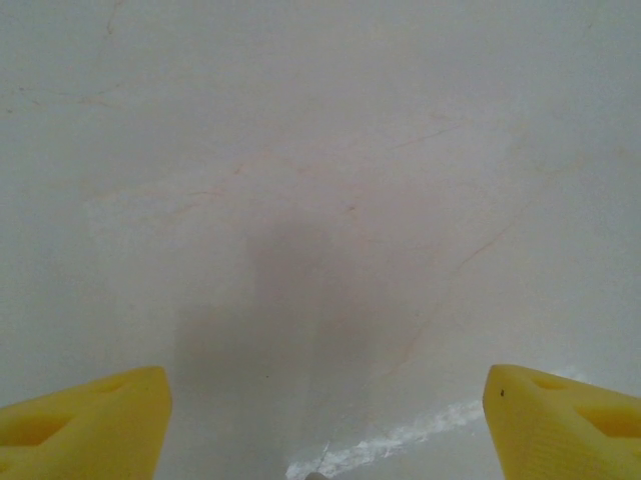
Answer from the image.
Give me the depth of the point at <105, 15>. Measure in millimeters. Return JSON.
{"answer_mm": 134}
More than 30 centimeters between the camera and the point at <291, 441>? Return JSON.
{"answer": false}
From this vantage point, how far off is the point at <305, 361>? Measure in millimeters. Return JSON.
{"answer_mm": 137}
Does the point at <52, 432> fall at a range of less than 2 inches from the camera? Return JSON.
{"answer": false}
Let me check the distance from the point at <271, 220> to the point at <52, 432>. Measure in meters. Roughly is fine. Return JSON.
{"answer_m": 0.09}
